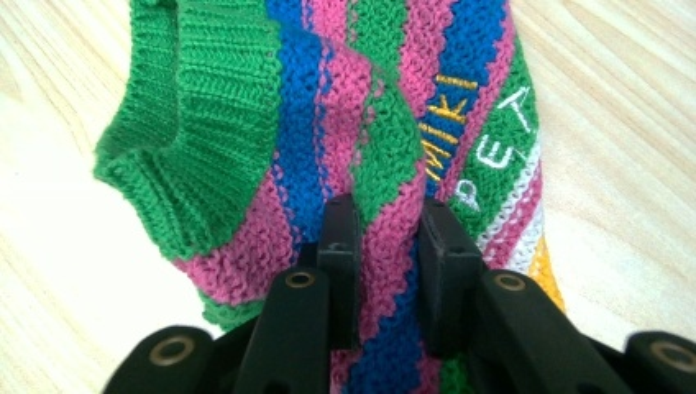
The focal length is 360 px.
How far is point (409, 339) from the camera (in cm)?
8.4
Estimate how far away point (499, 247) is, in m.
0.092
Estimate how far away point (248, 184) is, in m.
0.095
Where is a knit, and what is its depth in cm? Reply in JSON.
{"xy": [386, 204], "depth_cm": 8.8}
